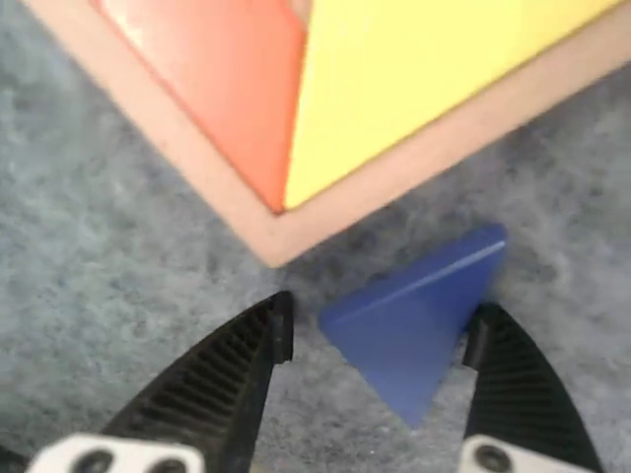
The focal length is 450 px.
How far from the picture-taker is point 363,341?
11.2cm

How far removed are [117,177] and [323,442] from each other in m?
0.10

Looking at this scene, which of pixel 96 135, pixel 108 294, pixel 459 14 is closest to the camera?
pixel 459 14

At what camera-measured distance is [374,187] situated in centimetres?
8.8

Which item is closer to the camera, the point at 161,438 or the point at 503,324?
the point at 161,438

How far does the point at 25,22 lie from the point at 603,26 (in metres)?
0.10

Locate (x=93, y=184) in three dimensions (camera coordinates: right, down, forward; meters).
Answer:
(-0.050, -0.011, 0.103)

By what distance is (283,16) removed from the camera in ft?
0.24

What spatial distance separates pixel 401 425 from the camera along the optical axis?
13.9 centimetres

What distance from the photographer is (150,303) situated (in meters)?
0.12

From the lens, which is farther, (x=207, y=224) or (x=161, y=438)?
(x=207, y=224)

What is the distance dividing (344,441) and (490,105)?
113mm

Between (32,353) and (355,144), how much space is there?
11.7cm

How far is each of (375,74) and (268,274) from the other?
5.7 cm

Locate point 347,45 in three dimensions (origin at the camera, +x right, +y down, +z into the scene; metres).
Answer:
(0.006, -0.031, 0.075)

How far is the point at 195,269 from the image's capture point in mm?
114

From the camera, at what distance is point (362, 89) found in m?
0.08

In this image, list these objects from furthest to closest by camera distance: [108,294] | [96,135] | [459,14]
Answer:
[108,294], [96,135], [459,14]

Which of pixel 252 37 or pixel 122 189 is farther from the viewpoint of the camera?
pixel 122 189

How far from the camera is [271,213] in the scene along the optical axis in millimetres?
92

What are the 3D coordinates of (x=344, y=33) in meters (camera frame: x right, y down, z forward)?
(0.006, -0.033, 0.074)

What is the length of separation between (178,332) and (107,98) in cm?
6.5

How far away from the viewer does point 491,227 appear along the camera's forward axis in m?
0.10
